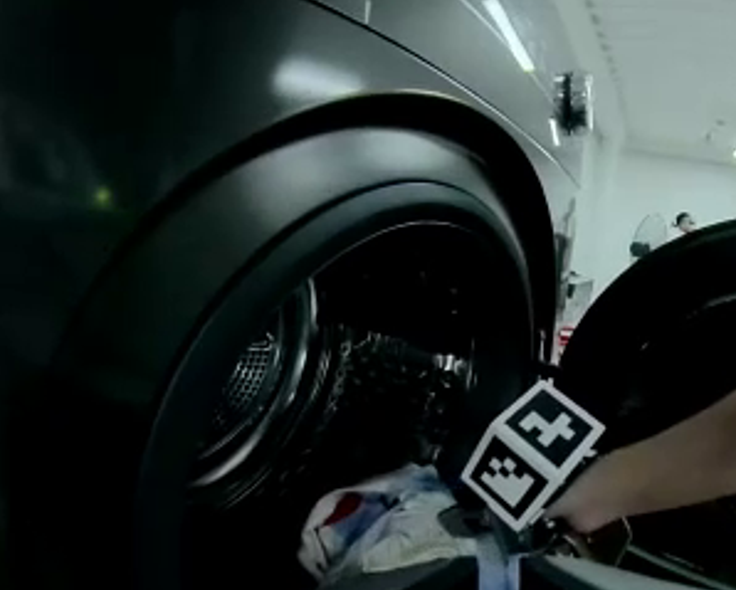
Q: What's the distance to the spot at pixel <203, 361> from the camera position?
[A] 0.116 meters
[B] 0.245 meters
[C] 0.520 meters
A: A
Q: How far does the spot at pixel <184, 354> lie from the point of view of this shot?
[A] 0.027 meters
[B] 0.054 meters
[C] 0.225 meters
[D] 0.111 meters
A: D
Q: Between the spot at pixel <648, 104> and the spot at pixel <593, 485>, which is at greater depth?
[A] the spot at pixel <593, 485>
[B] the spot at pixel <648, 104>
A: B
Q: Taking depth into account, what's the distance between the spot at pixel <203, 361> and the spot at pixel <184, 354>, in metres?
A: 0.007 meters.
Q: How far is the spot at pixel <549, 470> from me, looking through this camera?
[A] 0.193 meters
[B] 0.404 meters
A: A
